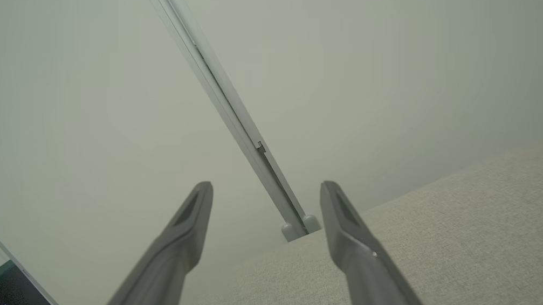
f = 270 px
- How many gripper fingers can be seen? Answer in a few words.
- Two fingers
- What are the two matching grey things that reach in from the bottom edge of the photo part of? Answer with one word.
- Gripper
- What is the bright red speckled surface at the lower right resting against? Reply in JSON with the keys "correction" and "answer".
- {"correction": "The speckled surface at the lower right is not bright red; it is a pale grey-beige.", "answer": "It meets a plain pale wall or panel."}
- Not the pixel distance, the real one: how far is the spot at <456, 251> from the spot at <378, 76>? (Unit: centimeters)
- Looks like 47.1 centimetres.
